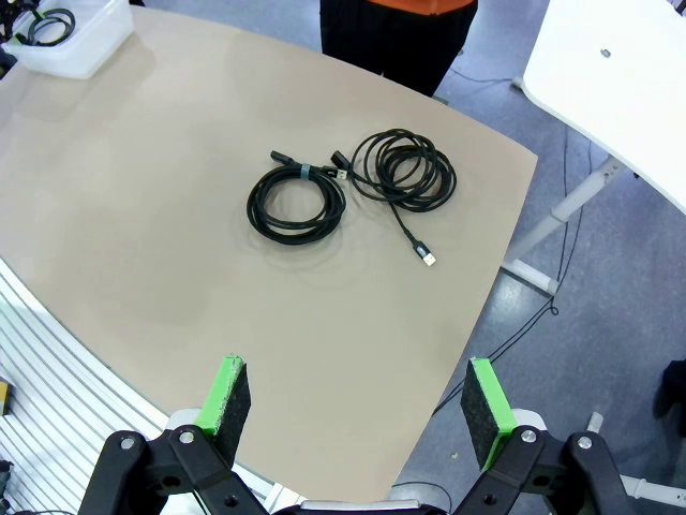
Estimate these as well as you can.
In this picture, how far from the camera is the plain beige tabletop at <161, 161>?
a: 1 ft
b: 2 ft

b: 2 ft

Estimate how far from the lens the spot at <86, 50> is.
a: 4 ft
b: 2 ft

b: 2 ft

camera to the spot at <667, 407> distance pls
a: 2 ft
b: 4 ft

b: 4 ft

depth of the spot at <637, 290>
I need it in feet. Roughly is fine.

5 ft.

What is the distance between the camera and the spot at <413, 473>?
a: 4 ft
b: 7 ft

a: 4 ft

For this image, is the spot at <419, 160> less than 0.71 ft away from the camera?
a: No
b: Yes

a: No

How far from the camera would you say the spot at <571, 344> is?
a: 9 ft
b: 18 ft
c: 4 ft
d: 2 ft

c: 4 ft

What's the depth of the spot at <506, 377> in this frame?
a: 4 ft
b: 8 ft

a: 4 ft

